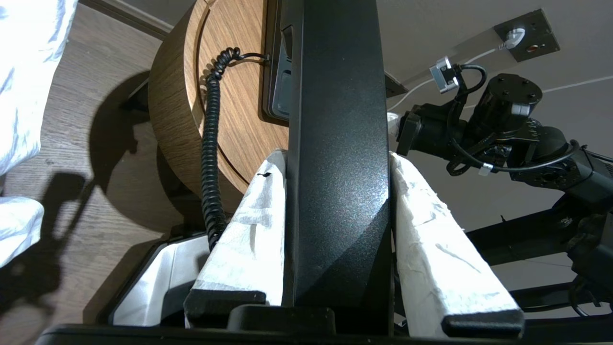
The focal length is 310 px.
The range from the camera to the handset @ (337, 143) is 10.4 cm.
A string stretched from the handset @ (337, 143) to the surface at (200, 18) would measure 37.1 cm.
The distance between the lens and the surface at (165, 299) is 65.8 cm.
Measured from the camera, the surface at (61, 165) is 76.7 cm away.
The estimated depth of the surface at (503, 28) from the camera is 73.0 cm.
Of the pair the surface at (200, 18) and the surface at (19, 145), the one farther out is the surface at (200, 18).
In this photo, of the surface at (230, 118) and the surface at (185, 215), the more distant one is the surface at (185, 215).
